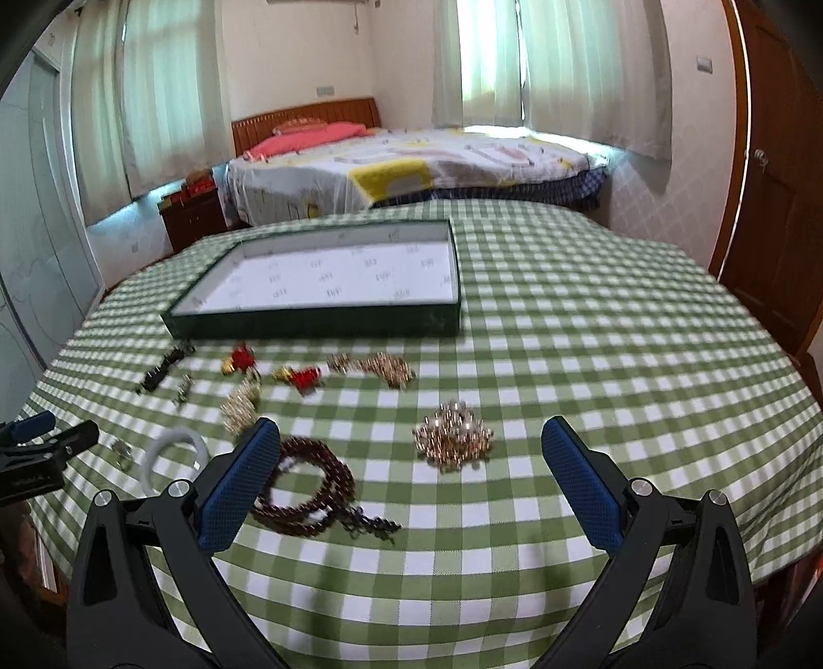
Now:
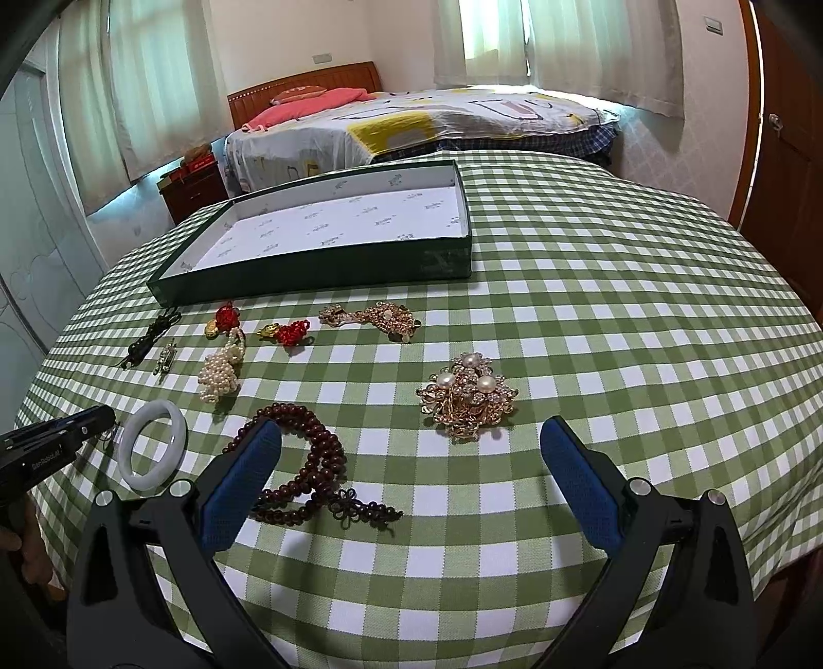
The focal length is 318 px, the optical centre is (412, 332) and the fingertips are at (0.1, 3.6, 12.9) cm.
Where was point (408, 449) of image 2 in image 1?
[405, 477]
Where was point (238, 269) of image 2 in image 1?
[253, 314]
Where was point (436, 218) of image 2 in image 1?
[430, 276]
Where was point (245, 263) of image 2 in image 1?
[260, 310]
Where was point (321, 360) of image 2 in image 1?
[331, 402]
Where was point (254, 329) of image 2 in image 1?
[268, 370]
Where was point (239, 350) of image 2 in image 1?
[257, 388]
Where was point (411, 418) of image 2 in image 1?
[407, 453]
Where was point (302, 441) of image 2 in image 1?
[317, 468]
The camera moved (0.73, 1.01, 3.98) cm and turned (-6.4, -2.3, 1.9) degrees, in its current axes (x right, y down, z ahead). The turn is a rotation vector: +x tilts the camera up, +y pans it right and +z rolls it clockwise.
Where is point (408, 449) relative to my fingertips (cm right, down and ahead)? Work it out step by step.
Match in image 1: (405, 477)
Lens distortion: small
With the camera's turn undone = (405, 477) rotated by (6.4, 2.3, -1.9) degrees = (422, 436)
Parallax in x = 422 − 408 = 14 px
Pixels from centre = 422 − 412 = 10 px
Depth = (focal length × move right − pixels from centre × move ahead) / parallax = (318 × 0.73 − 10 × 3.98) / 14 = (232.14 − 39.8) / 14 = 192.34 / 14 = 13.7 cm
Right of the camera ≈ -0.2 cm
Down from the camera ≈ 5.3 cm
Offset = (right, down, depth) − fingertips = (-0.2, 5.3, 13.7) − (0.1, 3.6, 12.9) = (-0.3, 1.7, 0.8) cm
Would closing now pinch that exact spot? maybe
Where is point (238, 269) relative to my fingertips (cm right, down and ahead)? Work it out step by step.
Match in image 1: (253, 314)
Lens distortion: too large to triangulate
Depth ≈ 23.3 cm
Right of the camera ≈ -14.4 cm
Down from the camera ≈ -5.2 cm
Offset = (right, down, depth) − fingertips = (-14.4, -5.2, 23.3) − (0.1, 3.6, 12.9) = (-14.5, -8.8, 10.4) cm
Would closing now pinch that exact spot? no
